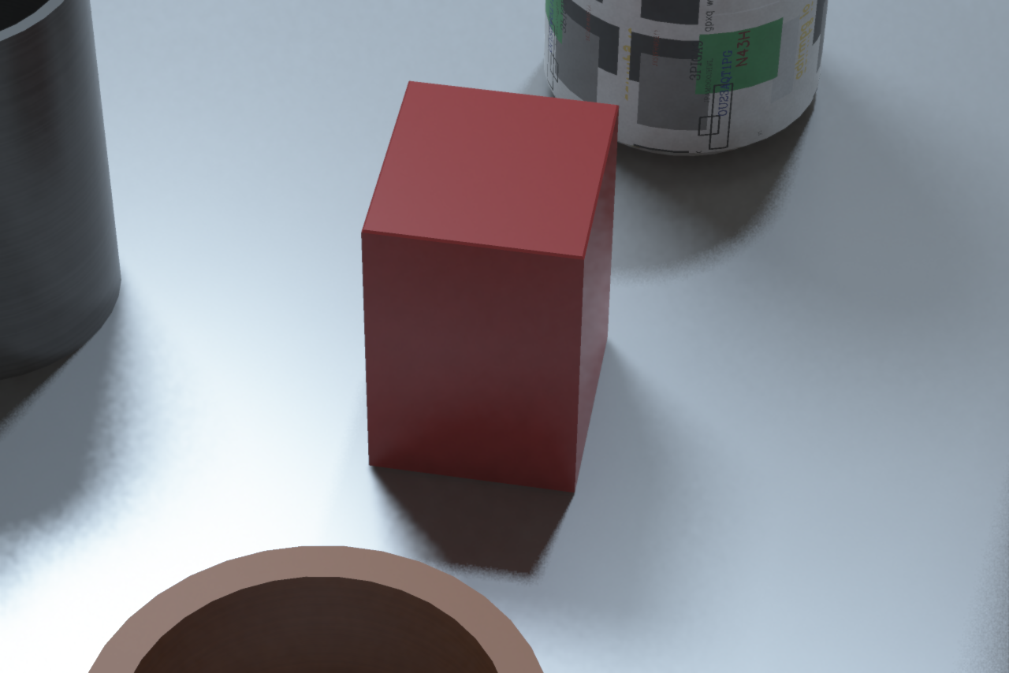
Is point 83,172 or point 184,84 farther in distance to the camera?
point 184,84

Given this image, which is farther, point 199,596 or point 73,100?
point 73,100

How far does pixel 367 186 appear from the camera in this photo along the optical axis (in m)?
0.732

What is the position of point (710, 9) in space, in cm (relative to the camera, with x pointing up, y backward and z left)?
(8.1, -70.2, -5.1)

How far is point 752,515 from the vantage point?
0.650 meters

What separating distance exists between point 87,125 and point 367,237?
8.5cm

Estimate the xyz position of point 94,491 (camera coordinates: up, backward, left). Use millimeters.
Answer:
(-36, -653, 95)

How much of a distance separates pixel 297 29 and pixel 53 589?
0.686 ft

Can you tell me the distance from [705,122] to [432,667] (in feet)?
0.665

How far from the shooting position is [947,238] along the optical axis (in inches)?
28.34

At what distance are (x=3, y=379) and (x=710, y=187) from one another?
188 mm

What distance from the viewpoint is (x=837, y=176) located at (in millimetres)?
737

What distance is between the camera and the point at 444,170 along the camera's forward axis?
62.3 cm

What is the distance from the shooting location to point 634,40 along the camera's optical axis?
0.712m

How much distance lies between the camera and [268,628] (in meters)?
0.580

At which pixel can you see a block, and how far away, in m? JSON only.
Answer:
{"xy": [489, 284], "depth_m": 0.613}

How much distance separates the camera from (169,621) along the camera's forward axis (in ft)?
1.844

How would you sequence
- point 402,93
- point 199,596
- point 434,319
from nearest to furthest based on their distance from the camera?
point 199,596 → point 434,319 → point 402,93
